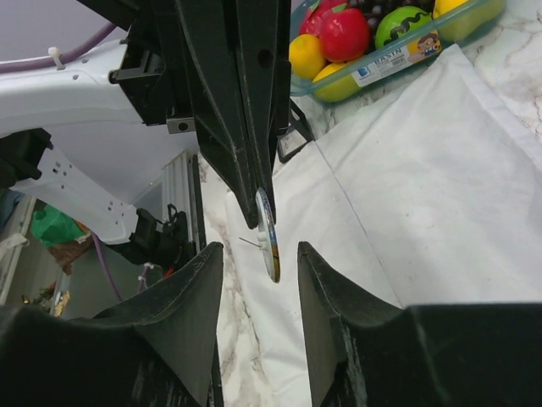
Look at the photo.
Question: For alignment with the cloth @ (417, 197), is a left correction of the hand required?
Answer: No.

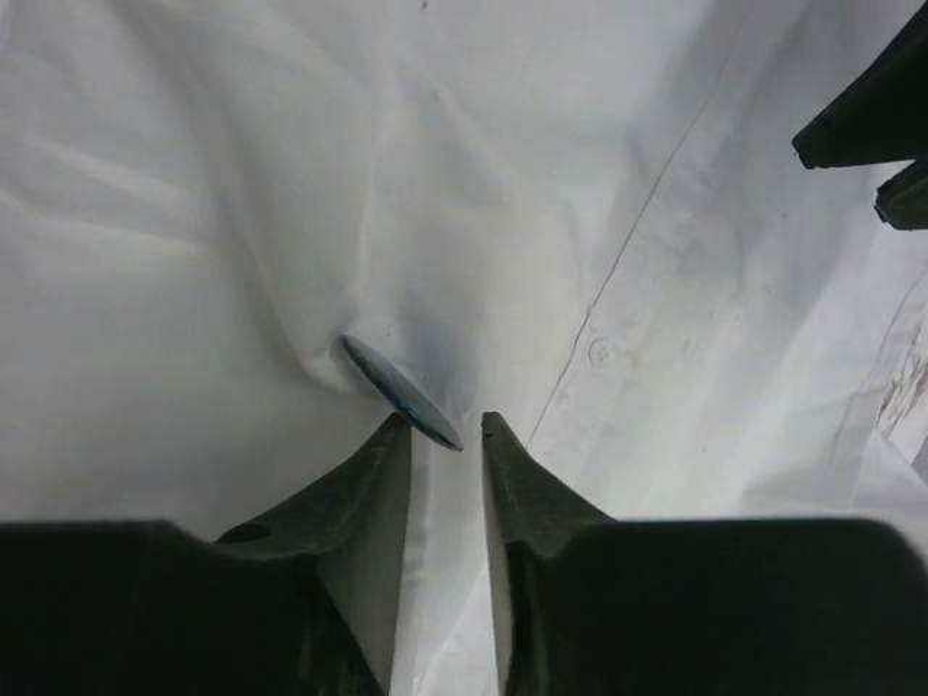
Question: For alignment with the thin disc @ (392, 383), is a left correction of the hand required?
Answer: Yes.

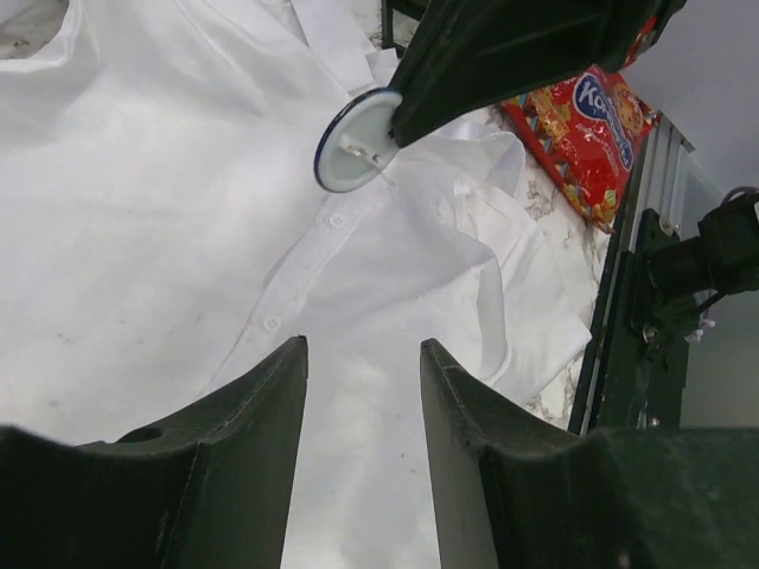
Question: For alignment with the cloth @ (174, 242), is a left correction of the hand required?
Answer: Yes.

